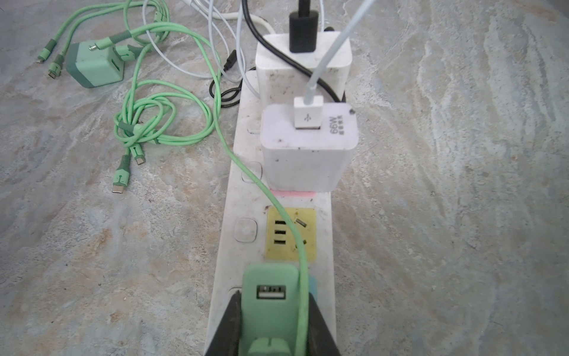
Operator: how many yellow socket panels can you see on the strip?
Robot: one
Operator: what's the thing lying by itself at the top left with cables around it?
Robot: It's a green charger block.
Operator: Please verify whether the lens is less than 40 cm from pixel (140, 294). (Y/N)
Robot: Y.
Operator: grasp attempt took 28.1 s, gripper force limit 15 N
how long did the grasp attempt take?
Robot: 28.1 s
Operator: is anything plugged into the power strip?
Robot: yes, chargers are plugged in
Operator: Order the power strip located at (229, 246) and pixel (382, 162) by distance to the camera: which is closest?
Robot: power strip located at (229, 246)
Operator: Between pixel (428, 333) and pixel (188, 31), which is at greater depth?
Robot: pixel (188, 31)
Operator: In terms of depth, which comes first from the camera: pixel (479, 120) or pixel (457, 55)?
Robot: pixel (479, 120)
